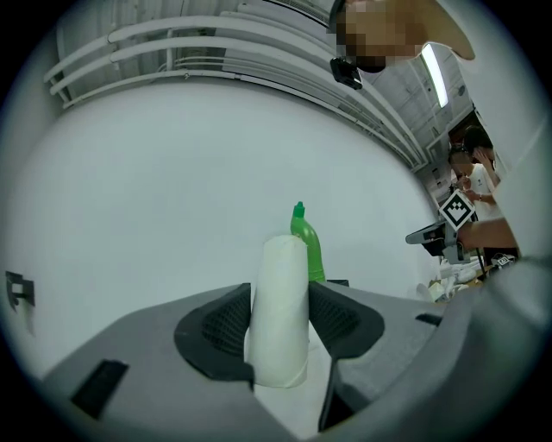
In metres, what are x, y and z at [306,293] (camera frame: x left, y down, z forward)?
(-0.026, 0.066, 0.105)

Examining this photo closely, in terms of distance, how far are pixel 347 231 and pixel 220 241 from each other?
0.46 m

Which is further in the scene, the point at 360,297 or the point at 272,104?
the point at 272,104

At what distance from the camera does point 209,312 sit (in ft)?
0.19

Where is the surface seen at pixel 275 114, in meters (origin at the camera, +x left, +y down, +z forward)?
(0.009, -0.653, 0.677)

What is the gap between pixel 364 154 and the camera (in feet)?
3.10

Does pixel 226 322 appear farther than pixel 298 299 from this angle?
No

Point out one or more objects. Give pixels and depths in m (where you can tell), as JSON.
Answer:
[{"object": "bottle", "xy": [306, 246]}, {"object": "tube", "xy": [280, 312], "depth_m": 0.093}]

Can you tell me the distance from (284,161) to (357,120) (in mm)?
1453

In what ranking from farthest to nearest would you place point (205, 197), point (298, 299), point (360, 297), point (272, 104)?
point (272, 104)
point (205, 197)
point (298, 299)
point (360, 297)

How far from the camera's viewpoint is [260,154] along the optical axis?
1.572 ft

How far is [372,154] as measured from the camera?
3.436ft

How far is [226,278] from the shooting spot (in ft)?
0.93

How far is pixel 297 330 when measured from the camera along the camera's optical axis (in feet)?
0.29

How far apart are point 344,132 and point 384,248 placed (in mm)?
1061

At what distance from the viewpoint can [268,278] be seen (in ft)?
0.35

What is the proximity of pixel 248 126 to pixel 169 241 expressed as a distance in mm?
581

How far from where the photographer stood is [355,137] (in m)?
1.07
